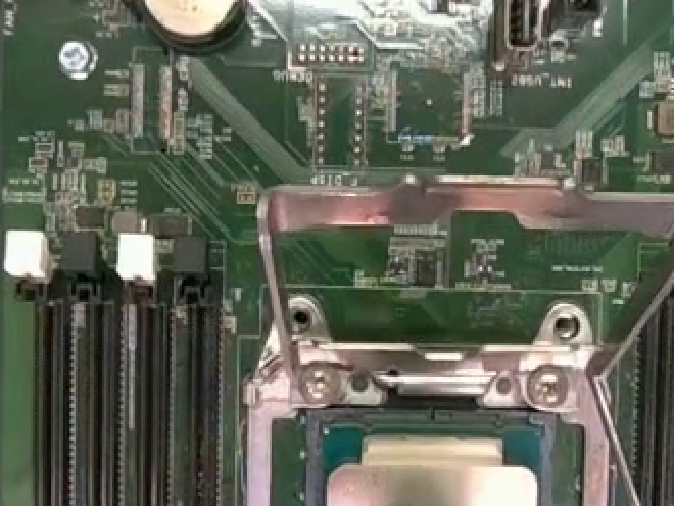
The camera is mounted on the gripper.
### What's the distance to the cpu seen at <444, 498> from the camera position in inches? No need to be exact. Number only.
6

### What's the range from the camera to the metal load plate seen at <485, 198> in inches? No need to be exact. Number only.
7

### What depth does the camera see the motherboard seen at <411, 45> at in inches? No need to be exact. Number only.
7

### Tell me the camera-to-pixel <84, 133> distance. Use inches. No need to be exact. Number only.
7

